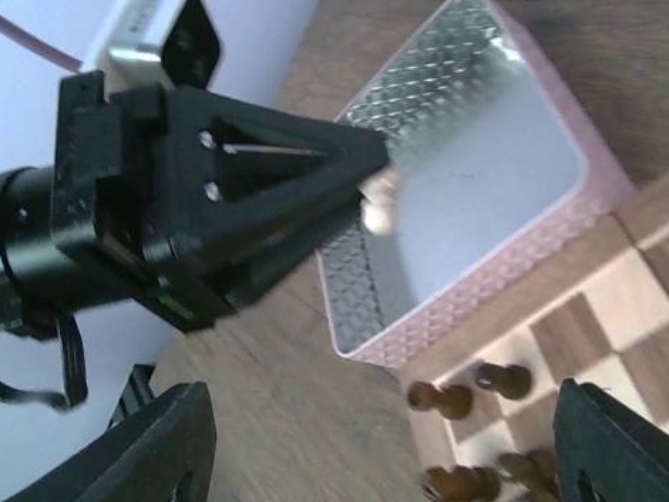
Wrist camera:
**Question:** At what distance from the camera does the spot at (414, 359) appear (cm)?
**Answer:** 30.3

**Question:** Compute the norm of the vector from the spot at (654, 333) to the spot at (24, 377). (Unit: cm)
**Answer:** 63.9

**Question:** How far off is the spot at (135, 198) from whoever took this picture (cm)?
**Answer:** 17.7

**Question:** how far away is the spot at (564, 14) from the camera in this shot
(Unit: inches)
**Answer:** 12.5

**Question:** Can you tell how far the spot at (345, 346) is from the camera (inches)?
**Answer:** 12.7

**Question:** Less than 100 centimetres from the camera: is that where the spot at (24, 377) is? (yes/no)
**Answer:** Yes.

